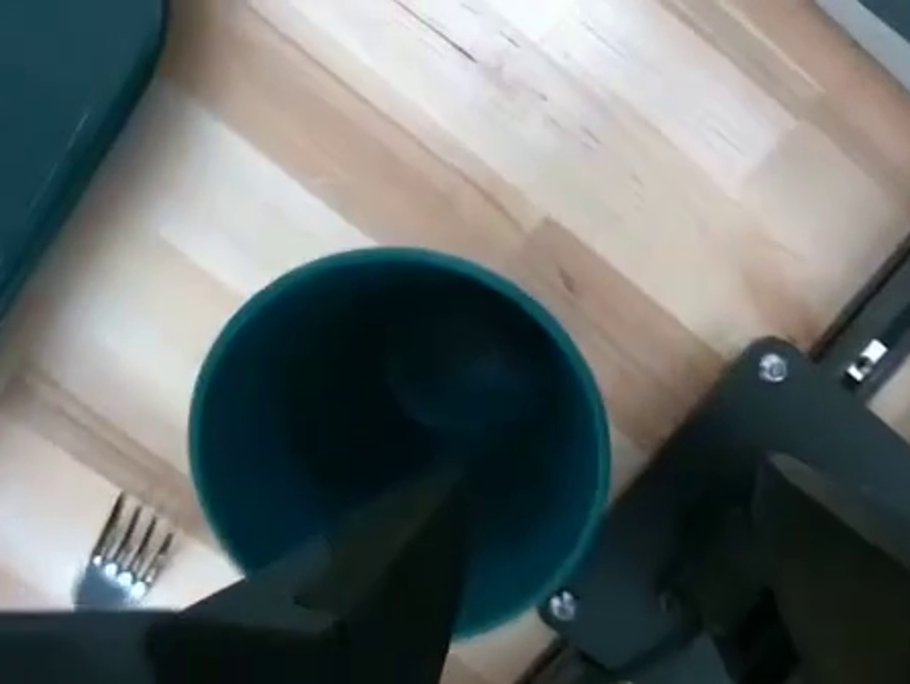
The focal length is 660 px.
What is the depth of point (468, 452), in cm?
23.3
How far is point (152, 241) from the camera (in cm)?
22.9
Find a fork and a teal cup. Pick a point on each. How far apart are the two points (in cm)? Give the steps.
Fork: pixel (131, 550), depth ≈ 25.1 cm
Teal cup: pixel (394, 368), depth ≈ 22.9 cm
Gap across the image ≈ 12.8 cm
Depth gap = 25.1 − 22.9 = 2.2 cm
Straight-line distance = √(gap across the image² + depth gap²) = √(12.8² + 2.2²) = 13.0 cm
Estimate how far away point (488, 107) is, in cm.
22.6
